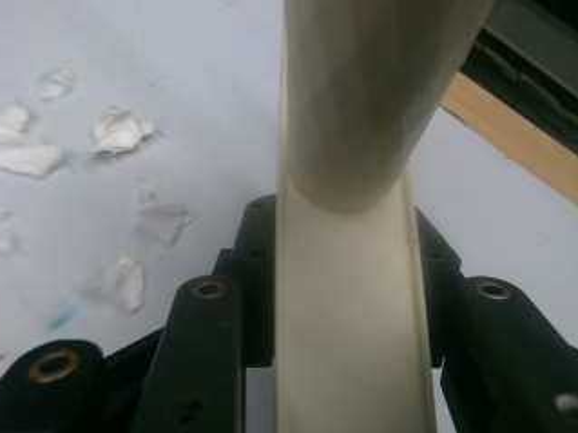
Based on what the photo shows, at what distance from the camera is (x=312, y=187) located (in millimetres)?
89

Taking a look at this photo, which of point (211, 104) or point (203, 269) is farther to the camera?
point (211, 104)

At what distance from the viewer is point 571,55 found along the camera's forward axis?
1.241 meters

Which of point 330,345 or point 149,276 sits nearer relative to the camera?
point 330,345

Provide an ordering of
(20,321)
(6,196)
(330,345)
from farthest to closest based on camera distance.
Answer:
(6,196)
(20,321)
(330,345)

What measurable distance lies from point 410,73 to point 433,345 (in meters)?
0.051

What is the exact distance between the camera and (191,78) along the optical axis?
23.8 cm

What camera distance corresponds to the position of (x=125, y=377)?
0.066 meters

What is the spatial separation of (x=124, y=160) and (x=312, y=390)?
165mm

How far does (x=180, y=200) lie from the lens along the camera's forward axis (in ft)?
0.636

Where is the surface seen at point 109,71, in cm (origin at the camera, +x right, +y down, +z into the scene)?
(-10.1, -8.2, 22.3)

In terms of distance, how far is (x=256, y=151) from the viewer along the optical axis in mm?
223

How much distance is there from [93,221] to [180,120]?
7.5 centimetres

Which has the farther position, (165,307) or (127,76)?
(127,76)

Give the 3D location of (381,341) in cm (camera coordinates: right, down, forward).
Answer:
(1.7, 2.3, 7.2)

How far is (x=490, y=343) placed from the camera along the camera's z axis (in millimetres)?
59

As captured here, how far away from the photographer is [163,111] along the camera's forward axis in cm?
21.9

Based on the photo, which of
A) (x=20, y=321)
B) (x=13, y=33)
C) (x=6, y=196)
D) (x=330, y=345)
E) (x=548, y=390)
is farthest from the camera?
(x=13, y=33)

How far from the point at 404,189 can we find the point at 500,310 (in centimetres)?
3.5

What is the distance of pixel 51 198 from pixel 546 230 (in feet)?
0.946

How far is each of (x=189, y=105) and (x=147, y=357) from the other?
183 mm

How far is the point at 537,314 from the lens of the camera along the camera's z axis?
0.213 ft

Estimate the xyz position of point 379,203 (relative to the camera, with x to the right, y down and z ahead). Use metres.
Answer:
(0.021, -0.003, 0.089)
